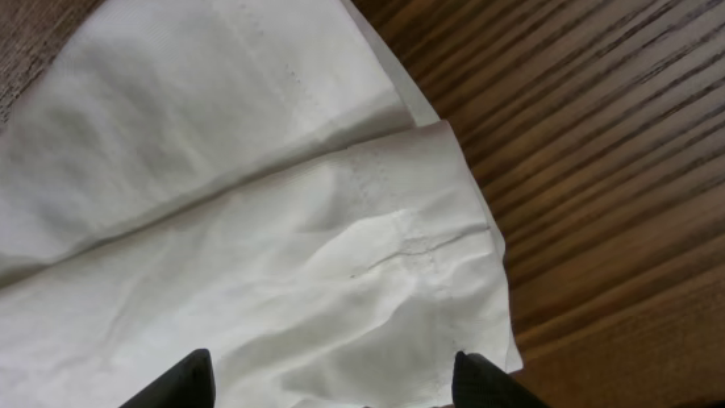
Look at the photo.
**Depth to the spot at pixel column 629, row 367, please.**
It's 0.189 m away.

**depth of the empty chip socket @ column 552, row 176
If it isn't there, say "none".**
none

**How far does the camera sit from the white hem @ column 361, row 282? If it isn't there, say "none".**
Roughly 0.152 m.

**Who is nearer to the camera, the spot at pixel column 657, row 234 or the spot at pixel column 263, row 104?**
The nearer one is the spot at pixel column 263, row 104.

